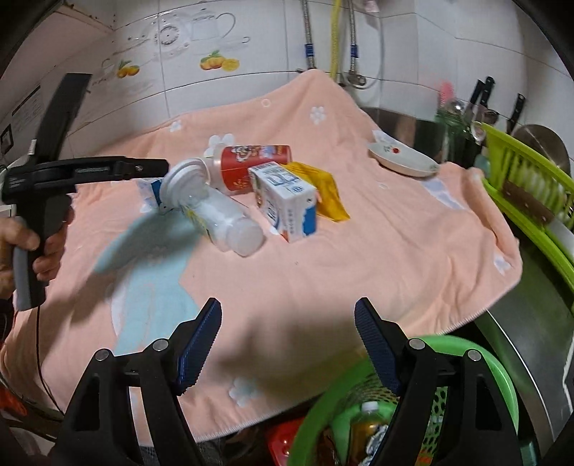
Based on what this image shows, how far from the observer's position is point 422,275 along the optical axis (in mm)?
206

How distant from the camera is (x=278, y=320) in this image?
0.618 feet

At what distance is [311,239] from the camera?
0.27m

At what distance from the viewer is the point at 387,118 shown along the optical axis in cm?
57.5

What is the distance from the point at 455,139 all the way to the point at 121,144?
0.90 meters

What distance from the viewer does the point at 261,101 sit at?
0.48 metres

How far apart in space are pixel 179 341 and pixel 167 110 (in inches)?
22.72

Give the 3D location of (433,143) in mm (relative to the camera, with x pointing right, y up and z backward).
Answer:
(421, 289, -480)

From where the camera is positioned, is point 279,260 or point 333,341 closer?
point 333,341

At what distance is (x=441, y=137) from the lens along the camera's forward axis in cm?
45.4

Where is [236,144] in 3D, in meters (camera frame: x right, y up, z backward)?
(-0.122, 0.246, -0.499)

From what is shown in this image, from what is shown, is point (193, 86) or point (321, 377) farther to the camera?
point (193, 86)

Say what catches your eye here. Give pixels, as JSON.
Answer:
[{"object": "green basket", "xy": [500, 380]}]

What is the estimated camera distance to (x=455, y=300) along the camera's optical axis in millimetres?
204

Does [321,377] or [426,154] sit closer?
[321,377]

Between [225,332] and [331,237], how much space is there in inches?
6.44

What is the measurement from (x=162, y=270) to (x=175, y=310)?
0.219ft

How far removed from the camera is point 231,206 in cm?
25.8
